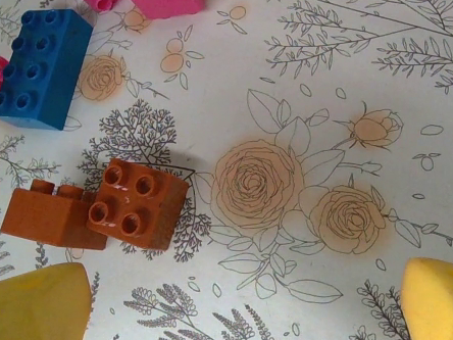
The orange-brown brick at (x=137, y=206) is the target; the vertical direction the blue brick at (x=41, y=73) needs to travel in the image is down.
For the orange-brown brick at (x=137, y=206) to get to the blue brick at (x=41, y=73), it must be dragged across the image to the left.
